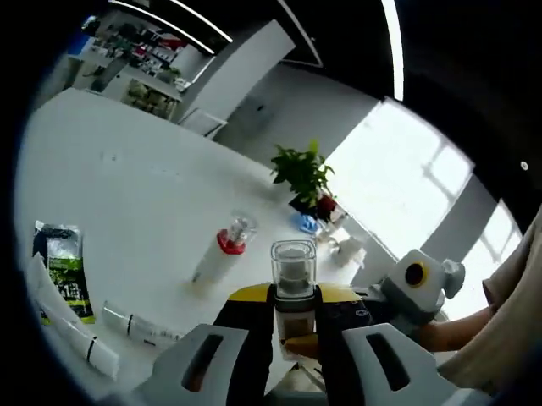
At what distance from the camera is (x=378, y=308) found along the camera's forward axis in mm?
158

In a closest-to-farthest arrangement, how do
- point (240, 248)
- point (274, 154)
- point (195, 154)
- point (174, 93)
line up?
point (240, 248) < point (195, 154) < point (174, 93) < point (274, 154)

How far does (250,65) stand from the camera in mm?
2023

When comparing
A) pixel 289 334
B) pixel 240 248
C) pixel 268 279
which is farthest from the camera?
pixel 268 279

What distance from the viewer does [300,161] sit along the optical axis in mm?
962

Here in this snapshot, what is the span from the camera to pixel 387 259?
6.238ft

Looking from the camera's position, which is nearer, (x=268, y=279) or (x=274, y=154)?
(x=268, y=279)

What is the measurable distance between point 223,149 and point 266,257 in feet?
2.977

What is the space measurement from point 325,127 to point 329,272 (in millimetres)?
2312

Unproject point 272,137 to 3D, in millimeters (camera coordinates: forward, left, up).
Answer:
(2788, 270, 1157)

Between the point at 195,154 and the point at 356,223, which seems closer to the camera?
the point at 195,154

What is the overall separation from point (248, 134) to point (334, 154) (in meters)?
1.599

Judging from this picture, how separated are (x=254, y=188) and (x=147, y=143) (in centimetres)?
57.2

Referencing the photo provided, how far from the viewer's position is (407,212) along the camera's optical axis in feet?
6.161

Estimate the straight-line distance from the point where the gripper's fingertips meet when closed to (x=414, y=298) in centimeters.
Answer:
13.2

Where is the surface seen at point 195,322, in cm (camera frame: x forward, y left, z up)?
(20.3, 14.3, -17.6)

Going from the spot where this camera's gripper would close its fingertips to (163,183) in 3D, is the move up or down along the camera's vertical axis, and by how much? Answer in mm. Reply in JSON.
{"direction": "up", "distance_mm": 115}

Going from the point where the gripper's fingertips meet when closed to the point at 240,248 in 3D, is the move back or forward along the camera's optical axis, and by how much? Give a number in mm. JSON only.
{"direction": "forward", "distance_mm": 112}

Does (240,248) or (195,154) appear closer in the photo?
(240,248)

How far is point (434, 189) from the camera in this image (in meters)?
1.708

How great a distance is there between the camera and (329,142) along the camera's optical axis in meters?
2.400

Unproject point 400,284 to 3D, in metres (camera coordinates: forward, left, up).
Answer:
(0.149, -0.119, -0.081)

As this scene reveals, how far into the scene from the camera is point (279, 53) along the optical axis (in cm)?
209.1

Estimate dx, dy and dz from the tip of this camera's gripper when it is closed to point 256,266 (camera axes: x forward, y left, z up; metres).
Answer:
(0.307, 0.080, -0.098)

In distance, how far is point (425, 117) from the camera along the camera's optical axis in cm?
174.0

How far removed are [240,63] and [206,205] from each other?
2573 mm

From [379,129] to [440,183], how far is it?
111.7 cm
